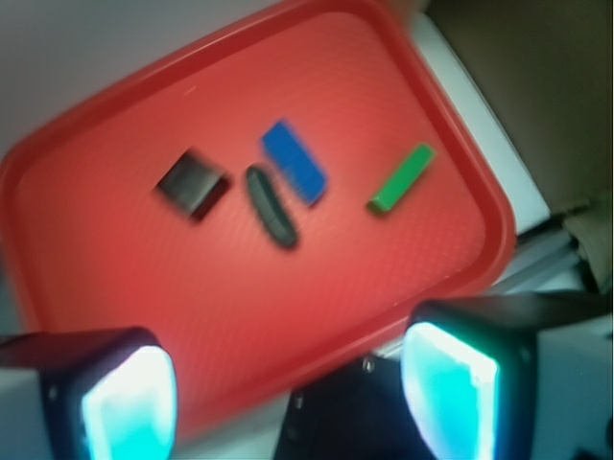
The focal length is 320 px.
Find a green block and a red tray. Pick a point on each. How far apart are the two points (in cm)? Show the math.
Green block: pixel (414, 165), depth ≈ 24.5 cm
Red tray: pixel (252, 316), depth ≈ 25.9 cm
Gap across the image ≈ 17.7 cm
Depth gap = 25.9 − 24.5 = 1.4 cm
Total distance = √(gap across the image² + depth gap²) = √(17.7² + 1.4²) = 17.8 cm
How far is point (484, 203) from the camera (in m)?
0.257
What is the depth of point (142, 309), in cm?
26.4
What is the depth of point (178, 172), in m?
0.261
